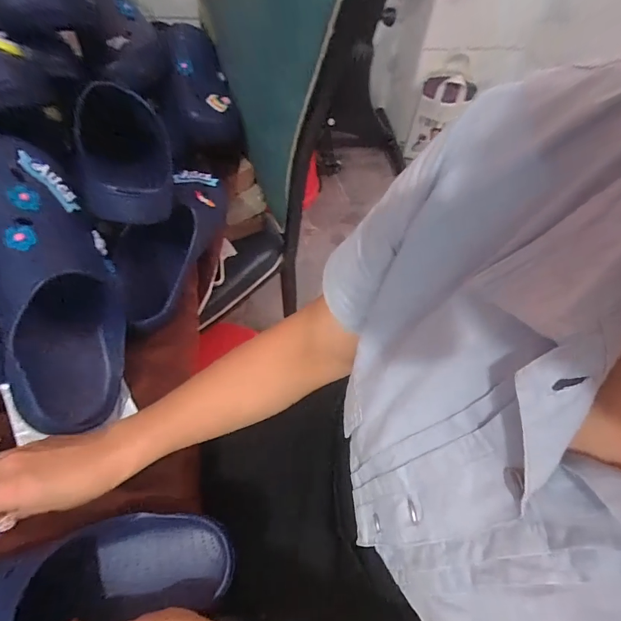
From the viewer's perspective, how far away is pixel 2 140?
398 millimetres

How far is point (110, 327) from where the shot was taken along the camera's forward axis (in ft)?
1.482

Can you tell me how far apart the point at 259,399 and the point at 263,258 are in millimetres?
499

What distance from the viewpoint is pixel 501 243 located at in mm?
192

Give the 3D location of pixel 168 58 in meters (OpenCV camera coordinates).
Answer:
(-0.215, -0.384, 0.640)

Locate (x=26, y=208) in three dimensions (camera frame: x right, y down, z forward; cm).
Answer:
(-27.1, -9.5, 39.4)

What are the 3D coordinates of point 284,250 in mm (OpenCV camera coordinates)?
(-54, -128, 877)

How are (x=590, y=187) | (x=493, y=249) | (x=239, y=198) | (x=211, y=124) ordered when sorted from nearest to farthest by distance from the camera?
(x=590, y=187), (x=493, y=249), (x=211, y=124), (x=239, y=198)

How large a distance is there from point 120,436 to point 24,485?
0.263ft

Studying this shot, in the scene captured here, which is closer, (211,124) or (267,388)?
(267,388)

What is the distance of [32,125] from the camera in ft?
1.483

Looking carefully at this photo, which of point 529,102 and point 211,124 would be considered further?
point 211,124

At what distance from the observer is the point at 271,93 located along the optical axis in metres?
0.932

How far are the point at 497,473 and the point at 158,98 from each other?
2.258 ft

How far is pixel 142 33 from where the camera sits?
634 millimetres

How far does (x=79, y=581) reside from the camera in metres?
0.362

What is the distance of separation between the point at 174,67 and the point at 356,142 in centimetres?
135.4

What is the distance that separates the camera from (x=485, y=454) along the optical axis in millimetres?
203

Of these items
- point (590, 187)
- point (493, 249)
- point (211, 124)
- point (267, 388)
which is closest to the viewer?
point (590, 187)

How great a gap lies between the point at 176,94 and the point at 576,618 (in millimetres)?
743

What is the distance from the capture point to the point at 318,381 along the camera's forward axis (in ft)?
1.376

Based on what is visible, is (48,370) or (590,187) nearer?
(590,187)

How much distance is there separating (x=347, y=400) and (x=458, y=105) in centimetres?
157.8
